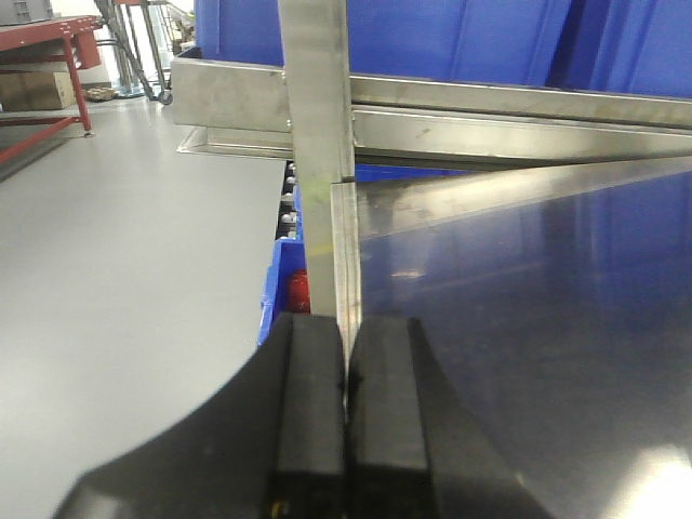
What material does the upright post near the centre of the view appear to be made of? Metal, probably steel
Along the viewing direction, how far away is the surface at 154,363, in centimetres? 120.1 centimeters
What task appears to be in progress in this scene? The gripper appears to be positioned over a work surface with nothing clearly held, so the exact task cannot be determined.
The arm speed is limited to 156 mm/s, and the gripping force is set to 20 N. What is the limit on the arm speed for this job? The arm speed is limited to 156 mm/s.
In three-dimensional space, how far apart are the upright steel post at pixel 316,108 and the surface at 131,263, in centimetres? 126.3 centimeters
What's the distance from my viewpoint to the surface at 350,194, in centimetres? 53.8 centimeters
Give the depth of the surface at 443,38 relative to the camera. Give it in centimetres. 65.5 centimeters
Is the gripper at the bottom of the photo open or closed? Closed, or very nearly so
